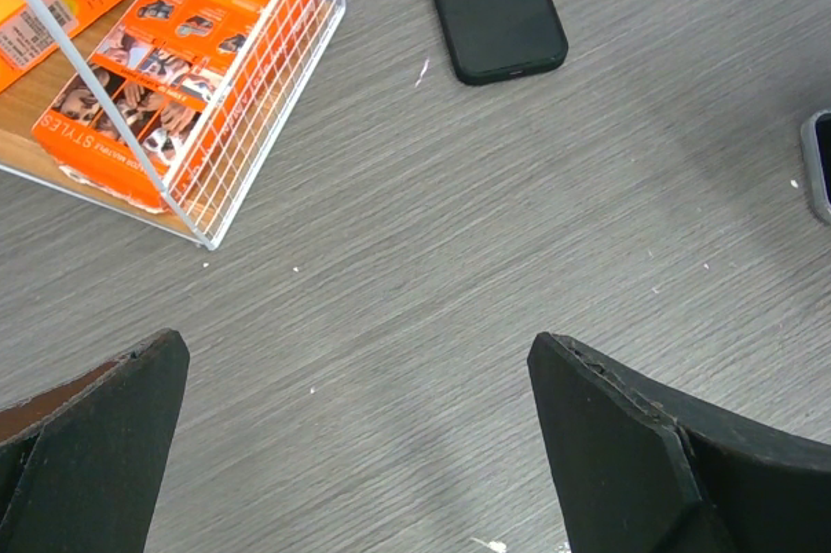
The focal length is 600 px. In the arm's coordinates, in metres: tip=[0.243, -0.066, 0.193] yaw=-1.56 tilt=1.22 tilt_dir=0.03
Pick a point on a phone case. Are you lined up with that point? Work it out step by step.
Phone case: pixel (826, 212)
Spot straight below the gripper: (392, 421)
Offset right in the image ≈ 0.258 m
Offset up in the image ≈ 0.115 m
Image right, in the arm's axes = (cos(yaw), sin(yaw)) = (cos(-1.56), sin(-1.56)) = (0.011, -1.000)
Image up, in the arm's axes = (-sin(yaw), cos(yaw)) = (1.000, 0.011)
Move = offset right * image right + offset up * image up = 0.258 * (0.011, -1.000) + 0.115 * (1.000, 0.011) = (0.118, -0.257) m
New position = tip + move = (0.243, -0.066) + (0.118, -0.257) = (0.361, -0.323) m
Distance to move = sqrt(0.118^2 + (-0.257)^2) = 0.283 m
Lined up (within 0.02 m)? 0.283 >= 0.02, so no
